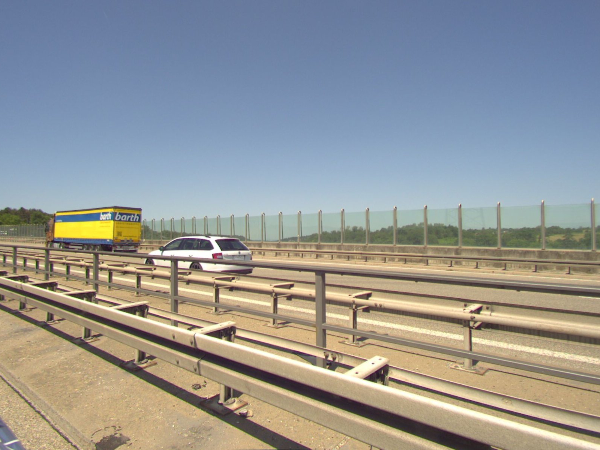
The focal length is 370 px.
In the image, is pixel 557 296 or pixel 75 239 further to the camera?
pixel 75 239

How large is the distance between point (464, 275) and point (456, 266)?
4.68 metres

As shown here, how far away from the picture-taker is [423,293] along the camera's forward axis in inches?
414

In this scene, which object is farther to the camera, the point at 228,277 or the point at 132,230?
the point at 132,230

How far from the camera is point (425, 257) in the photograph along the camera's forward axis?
22332 millimetres

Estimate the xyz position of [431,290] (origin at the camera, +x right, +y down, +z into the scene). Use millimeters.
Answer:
(3921, 1901, 11451)

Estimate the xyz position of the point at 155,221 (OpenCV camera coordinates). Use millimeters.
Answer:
(-12208, -283, 30947)

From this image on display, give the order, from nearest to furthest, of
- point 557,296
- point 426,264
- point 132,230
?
point 557,296, point 426,264, point 132,230

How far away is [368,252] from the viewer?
25889 mm

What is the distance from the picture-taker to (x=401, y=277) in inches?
621

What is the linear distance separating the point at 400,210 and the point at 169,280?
773 inches

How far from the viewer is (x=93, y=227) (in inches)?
1306

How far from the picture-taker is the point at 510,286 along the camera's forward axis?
13.2m

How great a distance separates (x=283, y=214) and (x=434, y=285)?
62.6 ft

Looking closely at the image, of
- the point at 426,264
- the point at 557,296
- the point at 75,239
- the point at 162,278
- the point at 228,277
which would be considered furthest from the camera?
the point at 75,239

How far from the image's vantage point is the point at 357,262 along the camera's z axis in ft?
31.3

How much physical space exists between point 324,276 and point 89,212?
1271 inches

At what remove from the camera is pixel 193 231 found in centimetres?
3803

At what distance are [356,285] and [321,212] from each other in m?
19.4

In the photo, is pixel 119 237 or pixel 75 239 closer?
pixel 119 237

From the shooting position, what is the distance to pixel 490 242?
21495 millimetres

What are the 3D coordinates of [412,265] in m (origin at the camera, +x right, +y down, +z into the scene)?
(6.73, 2.37, 23.02)

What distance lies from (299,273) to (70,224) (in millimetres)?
36021
